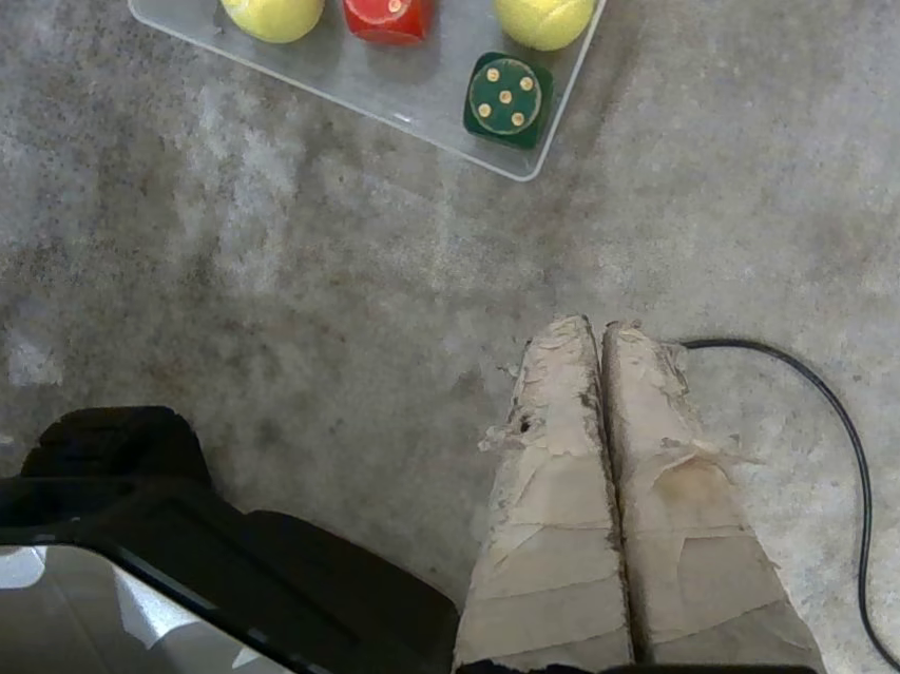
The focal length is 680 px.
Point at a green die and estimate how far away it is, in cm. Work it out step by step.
Pixel: (510, 93)
Edge pixels: (467, 87), (548, 112)
Apparent size = √((548 − 467)² + (112 − 87)²) = 85 px
True size ≈ 5.3 cm
Distance = focal length × true size ÷ apparent size = 680 × 5.3 ÷ 85 = 42.4 cm
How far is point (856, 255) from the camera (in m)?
0.486
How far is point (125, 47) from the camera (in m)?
0.474
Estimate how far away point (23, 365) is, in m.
0.535
